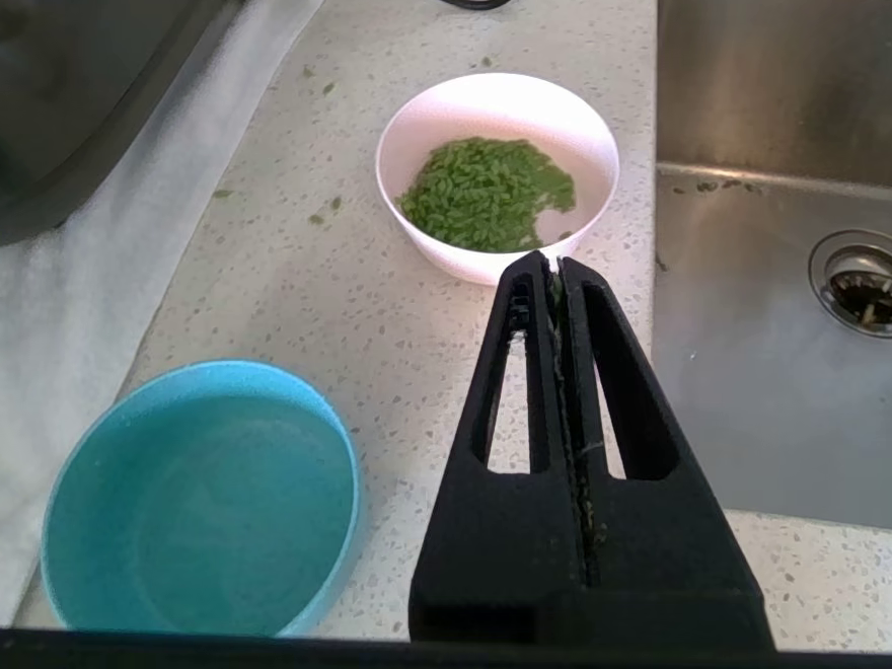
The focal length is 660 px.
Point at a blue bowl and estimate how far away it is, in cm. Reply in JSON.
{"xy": [207, 503], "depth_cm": 27.0}
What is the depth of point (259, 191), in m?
0.349
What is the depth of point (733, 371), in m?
0.451
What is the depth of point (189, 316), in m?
0.313
